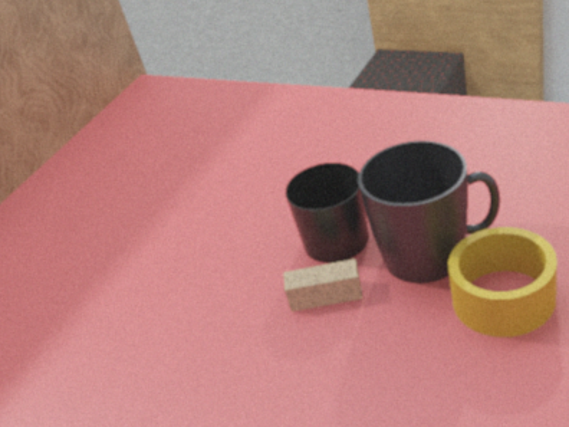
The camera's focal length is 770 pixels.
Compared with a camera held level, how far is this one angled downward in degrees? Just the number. 37
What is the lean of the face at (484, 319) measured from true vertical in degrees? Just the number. 0
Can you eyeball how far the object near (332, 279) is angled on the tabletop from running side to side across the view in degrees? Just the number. 1
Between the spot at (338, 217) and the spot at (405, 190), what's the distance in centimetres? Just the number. 8
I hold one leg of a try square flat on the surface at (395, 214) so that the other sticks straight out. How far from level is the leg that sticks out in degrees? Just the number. 2
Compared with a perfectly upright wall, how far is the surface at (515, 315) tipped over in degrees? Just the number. 0
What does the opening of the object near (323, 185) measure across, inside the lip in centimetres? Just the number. 8
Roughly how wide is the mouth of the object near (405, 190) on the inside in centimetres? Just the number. 9
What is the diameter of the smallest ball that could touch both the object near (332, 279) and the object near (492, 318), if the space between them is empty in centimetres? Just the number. 9
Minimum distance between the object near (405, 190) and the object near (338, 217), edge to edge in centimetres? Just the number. 1
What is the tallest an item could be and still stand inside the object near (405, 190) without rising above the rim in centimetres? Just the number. 10
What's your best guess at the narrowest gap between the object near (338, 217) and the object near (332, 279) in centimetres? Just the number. 3
